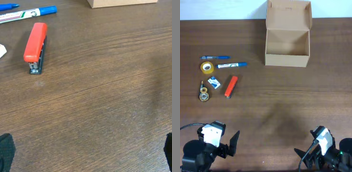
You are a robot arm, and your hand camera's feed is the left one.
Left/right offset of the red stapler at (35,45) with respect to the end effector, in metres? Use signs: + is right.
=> -0.083
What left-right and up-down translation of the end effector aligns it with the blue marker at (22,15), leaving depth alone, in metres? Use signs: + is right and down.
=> [-0.141, -0.064]
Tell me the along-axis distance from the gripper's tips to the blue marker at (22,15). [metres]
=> 0.277
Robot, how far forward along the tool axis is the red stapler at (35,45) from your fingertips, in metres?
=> 0.162
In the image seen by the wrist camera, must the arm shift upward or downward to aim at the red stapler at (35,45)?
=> up
